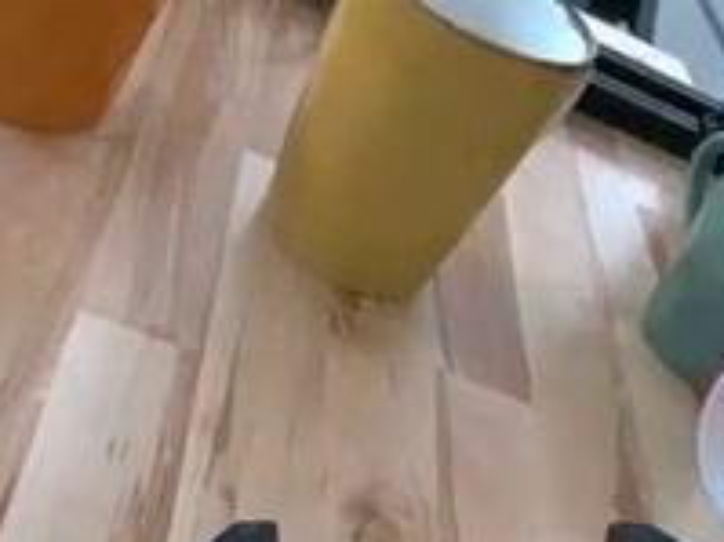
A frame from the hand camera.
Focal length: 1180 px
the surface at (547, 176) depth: 64 centimeters
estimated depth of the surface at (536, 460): 44 centimeters
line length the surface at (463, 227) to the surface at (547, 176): 19 centimeters
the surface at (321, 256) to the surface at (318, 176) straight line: 3 centimeters
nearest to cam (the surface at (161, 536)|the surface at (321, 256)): the surface at (161, 536)
